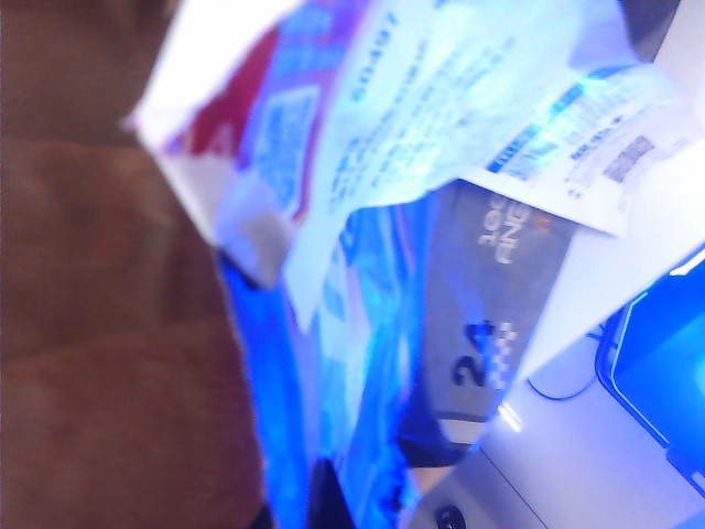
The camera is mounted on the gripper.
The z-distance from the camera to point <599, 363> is 41.2 inches.
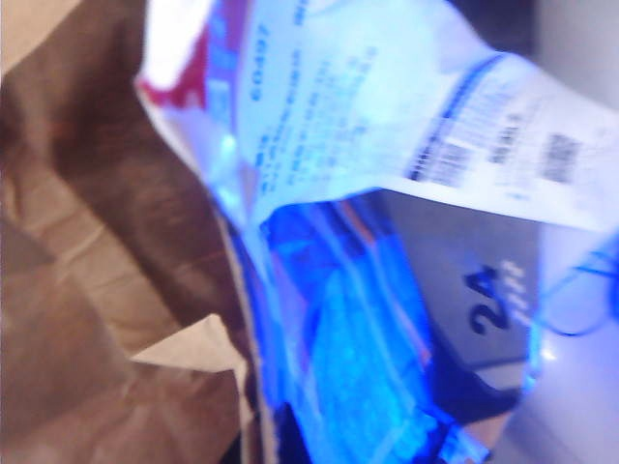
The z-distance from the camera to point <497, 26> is 11.3 inches.
